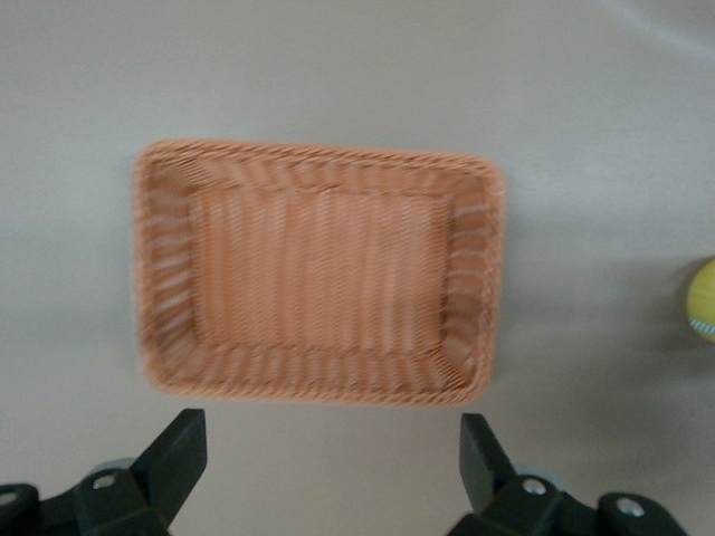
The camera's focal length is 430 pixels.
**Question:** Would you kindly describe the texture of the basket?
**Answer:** A woven, wicker-like texture

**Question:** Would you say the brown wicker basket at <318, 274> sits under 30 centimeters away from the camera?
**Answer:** No.

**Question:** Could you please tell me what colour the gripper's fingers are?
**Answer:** The gripper's fingers are black.

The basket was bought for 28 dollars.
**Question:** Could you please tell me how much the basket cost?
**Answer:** 28 dollars

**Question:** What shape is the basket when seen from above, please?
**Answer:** Rectangular with rounded corners

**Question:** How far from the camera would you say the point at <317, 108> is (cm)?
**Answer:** Maybe 44.7 centimeters.

